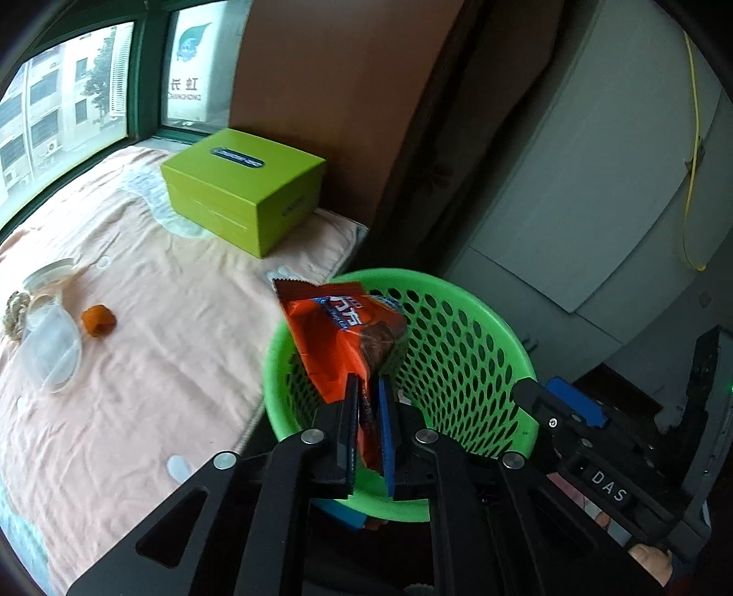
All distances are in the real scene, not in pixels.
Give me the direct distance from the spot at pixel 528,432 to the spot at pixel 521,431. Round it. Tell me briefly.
1 cm or so.
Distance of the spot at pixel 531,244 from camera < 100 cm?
yes
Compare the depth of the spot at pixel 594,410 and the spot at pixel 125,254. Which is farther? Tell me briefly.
It would be the spot at pixel 125,254.
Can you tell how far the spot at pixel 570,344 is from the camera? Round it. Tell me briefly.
Looks like 72 cm.
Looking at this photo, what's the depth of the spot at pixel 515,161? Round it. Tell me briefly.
I'd say 47 cm.
